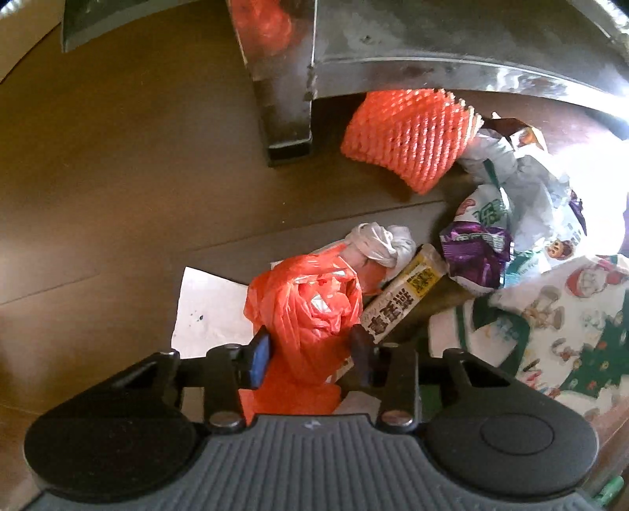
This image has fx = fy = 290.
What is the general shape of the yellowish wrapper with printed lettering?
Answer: Long and narrow
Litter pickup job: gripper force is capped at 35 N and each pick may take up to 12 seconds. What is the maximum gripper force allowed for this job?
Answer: The gripper force is capped at 35 N.
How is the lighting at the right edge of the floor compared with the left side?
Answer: Much brighter, with strong glare
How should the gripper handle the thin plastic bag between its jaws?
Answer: Close firmly on a bunched part of the bag and lift slowly so the thin plastic doesn't slip or tear.
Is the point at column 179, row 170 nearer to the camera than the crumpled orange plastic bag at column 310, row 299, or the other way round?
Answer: The crumpled orange plastic bag at column 310, row 299.
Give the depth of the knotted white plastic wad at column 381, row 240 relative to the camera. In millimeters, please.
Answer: 172 mm.
